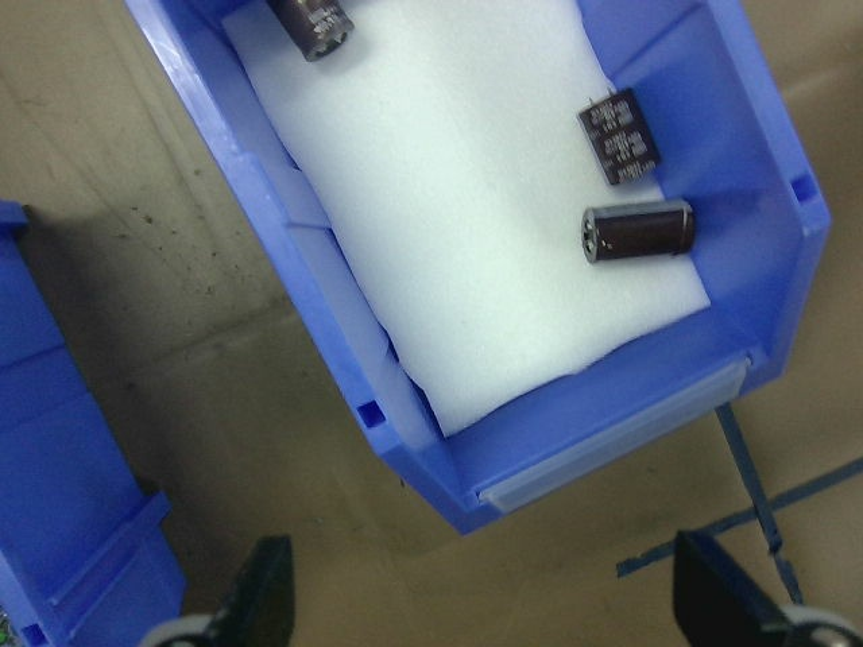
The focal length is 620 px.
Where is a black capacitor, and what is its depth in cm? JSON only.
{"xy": [649, 228], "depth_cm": 31.2}
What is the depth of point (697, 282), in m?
0.337
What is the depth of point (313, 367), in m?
0.372
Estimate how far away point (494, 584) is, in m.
0.395
